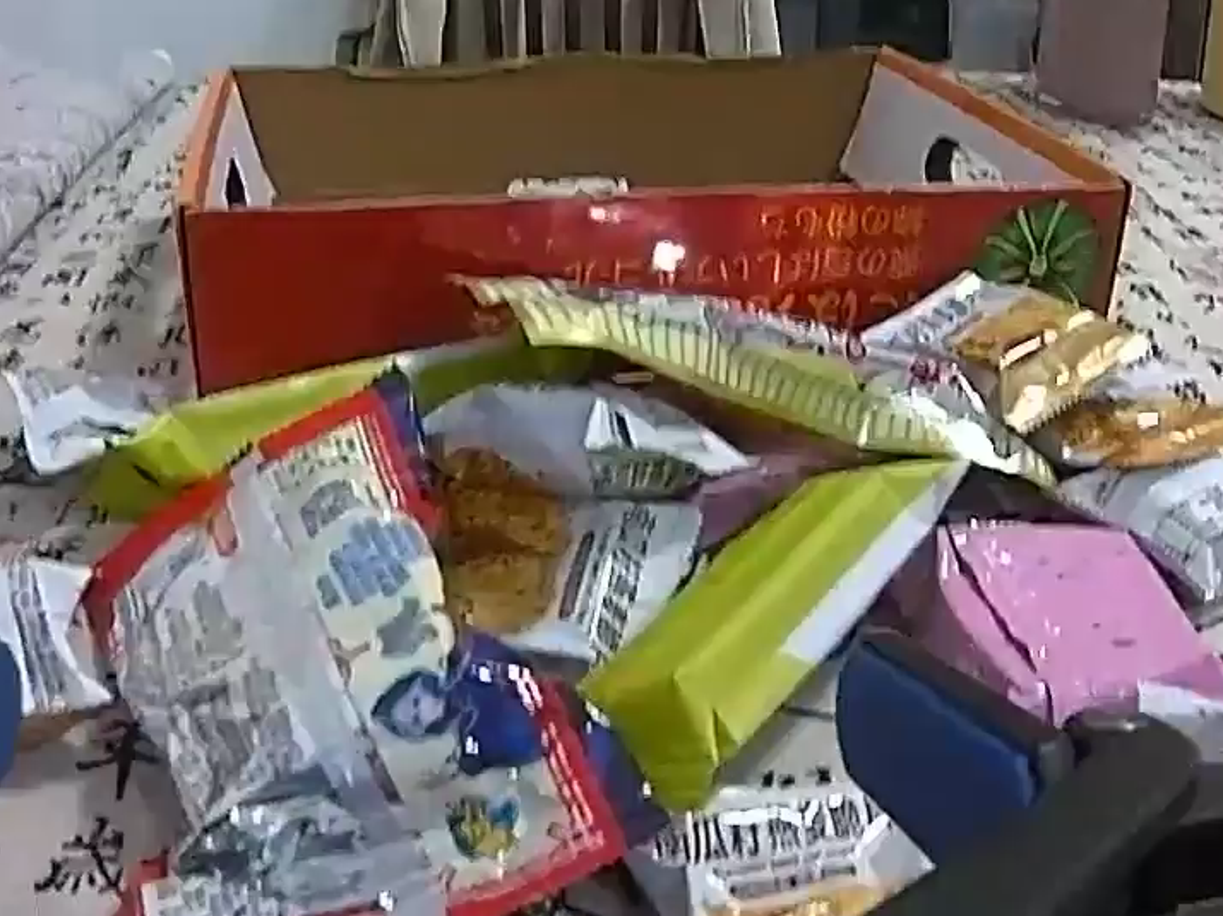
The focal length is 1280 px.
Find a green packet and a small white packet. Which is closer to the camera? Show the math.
Green packet: at (771, 610), depth ≈ 24.9 cm
Small white packet: at (571, 439), depth ≈ 28.6 cm
Comparison: 24.9 < 28.6
Closer: green packet
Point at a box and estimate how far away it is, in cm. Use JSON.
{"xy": [817, 231], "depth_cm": 39.1}
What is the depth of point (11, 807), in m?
0.245
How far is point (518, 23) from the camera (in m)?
1.588
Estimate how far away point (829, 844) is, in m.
0.219
